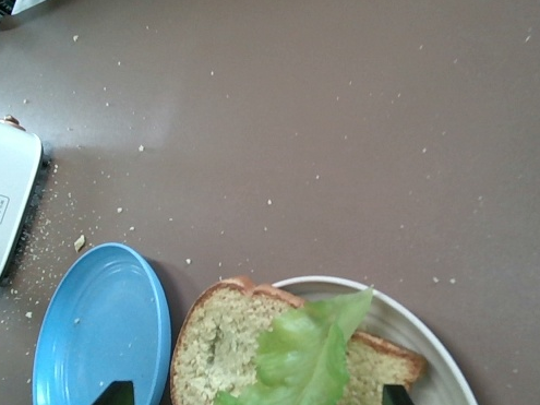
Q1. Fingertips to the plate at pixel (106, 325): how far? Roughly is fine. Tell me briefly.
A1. 294 mm.

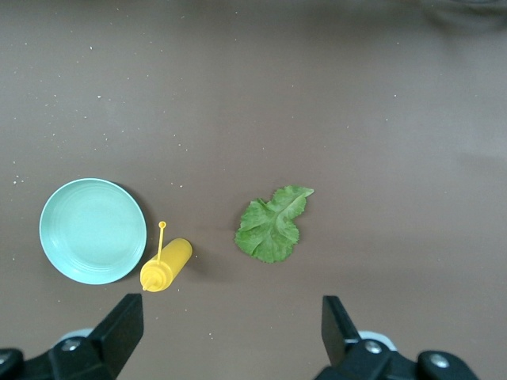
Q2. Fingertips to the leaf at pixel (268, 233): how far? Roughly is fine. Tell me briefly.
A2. 412 mm.

